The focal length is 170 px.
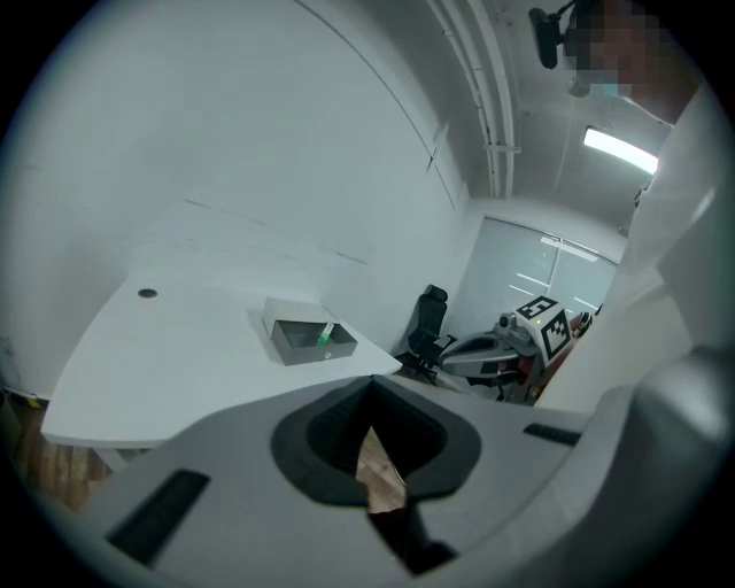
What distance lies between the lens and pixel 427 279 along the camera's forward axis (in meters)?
2.050

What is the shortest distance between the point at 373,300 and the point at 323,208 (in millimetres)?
810

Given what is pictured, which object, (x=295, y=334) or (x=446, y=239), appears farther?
(x=446, y=239)

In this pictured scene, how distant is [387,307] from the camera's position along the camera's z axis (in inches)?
62.69

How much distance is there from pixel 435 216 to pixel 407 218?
0.540m

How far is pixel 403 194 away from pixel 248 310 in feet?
3.971

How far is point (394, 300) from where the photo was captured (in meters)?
1.647

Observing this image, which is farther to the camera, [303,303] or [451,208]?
[451,208]

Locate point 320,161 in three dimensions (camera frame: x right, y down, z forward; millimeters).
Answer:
(-222, -607, 664)

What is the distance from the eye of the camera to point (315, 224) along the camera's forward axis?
783mm

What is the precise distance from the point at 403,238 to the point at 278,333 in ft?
3.944

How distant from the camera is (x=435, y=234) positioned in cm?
176.3

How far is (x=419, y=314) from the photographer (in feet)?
6.855

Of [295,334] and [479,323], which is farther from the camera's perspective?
[479,323]

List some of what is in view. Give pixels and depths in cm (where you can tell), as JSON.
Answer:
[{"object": "bandages", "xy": [324, 337], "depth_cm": 46.5}, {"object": "open box", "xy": [301, 347]}]

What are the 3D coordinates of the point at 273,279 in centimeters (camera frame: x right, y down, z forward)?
(-43.8, -6.4, 73.3)

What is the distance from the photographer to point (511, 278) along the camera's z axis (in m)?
1.875

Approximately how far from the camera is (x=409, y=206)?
1259 mm
